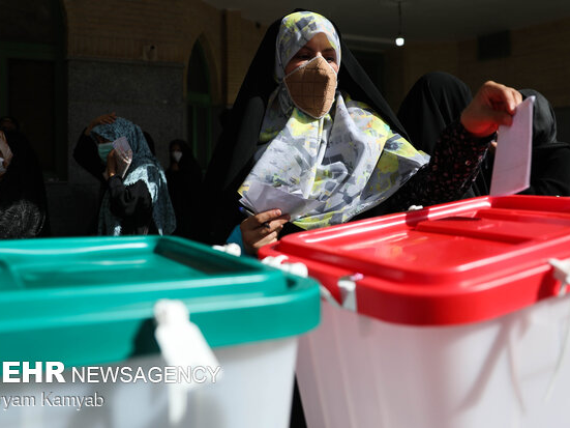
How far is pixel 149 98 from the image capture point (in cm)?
684

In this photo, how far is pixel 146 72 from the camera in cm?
682

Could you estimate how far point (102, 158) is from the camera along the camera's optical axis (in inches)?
149

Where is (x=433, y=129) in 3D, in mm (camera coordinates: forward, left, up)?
(2158, -569, 324)

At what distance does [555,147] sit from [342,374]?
5.93ft

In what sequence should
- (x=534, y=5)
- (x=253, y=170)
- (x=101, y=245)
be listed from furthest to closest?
(x=534, y=5)
(x=253, y=170)
(x=101, y=245)

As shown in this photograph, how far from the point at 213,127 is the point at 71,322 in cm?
877

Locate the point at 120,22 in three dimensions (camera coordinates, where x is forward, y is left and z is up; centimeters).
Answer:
(664, 196, 228)

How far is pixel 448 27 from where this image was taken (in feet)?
37.9

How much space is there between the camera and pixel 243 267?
0.70 m

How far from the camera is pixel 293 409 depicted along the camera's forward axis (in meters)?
1.22

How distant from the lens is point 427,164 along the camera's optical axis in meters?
1.53

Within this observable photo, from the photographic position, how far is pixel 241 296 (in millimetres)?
589

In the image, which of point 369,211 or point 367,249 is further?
point 369,211

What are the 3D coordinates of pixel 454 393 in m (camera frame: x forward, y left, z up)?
(0.68, -0.20, -0.22)

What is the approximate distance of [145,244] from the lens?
3.07ft

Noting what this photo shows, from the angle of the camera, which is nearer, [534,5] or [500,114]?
[500,114]

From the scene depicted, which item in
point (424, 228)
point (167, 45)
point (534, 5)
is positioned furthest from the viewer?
point (534, 5)

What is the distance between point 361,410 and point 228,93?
864cm

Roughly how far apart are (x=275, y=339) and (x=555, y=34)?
12.5 metres

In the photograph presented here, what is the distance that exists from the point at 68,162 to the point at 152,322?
20.9ft

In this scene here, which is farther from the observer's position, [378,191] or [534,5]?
[534,5]

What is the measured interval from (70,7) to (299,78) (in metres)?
5.70
